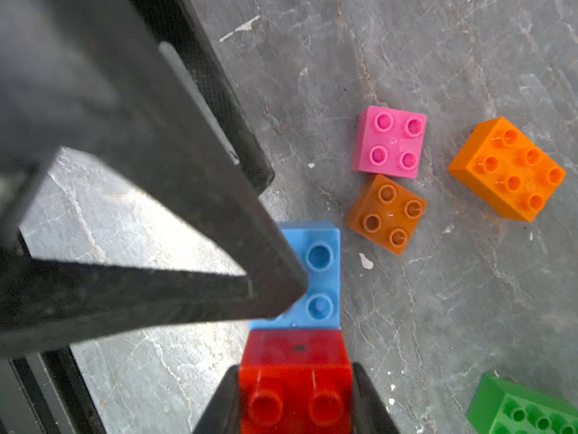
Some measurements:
distance from camera to point [546, 289]? Give it in centimeters. Digits only.
18.1

What's nearer the camera in this picture, point [429, 46] or point [256, 346]?
point [256, 346]

how far point [90, 177] from point [455, 413]
Give it in centimeters. Digits only.
26.6

I want to know how far point [90, 177] is from the camera. Give it in centimeters. Digits only.
16.9

Estimate the camera's range to point [167, 390]. Give it in centimeters. Digits only.
18.3

